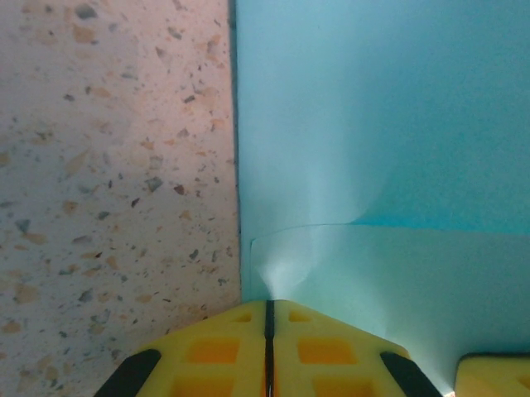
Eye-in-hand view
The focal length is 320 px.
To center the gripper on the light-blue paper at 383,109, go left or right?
right
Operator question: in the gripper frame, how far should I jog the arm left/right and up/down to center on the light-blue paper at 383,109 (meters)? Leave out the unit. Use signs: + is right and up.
(0.028, 0.056)
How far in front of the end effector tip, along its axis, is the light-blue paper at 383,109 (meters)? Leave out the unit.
0.016
